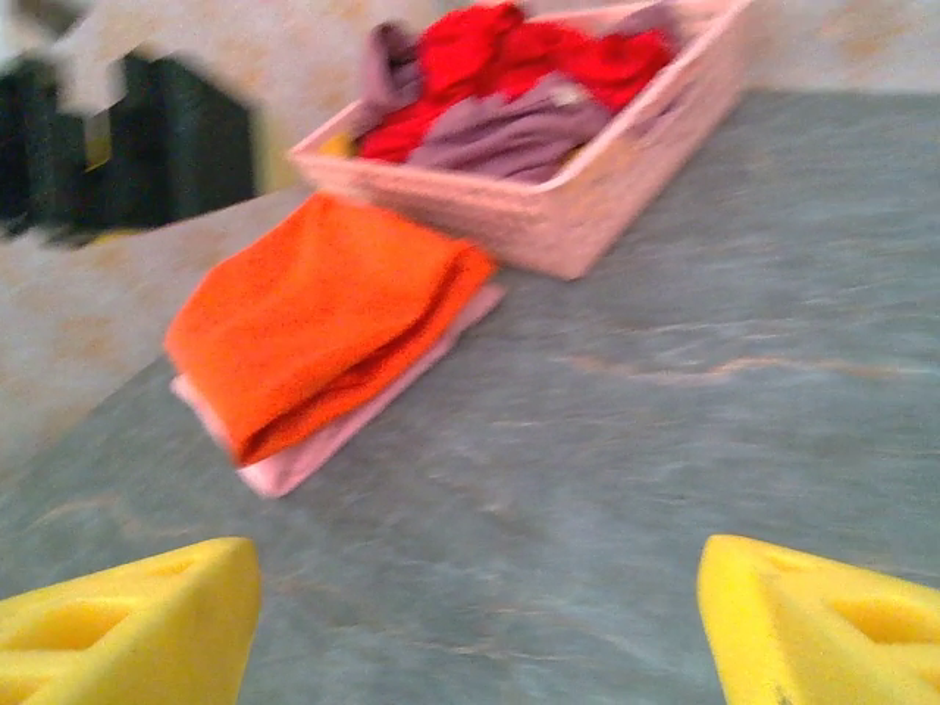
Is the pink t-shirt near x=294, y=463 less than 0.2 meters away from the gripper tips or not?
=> No.
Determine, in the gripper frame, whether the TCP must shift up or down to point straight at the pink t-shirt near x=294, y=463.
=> Down.
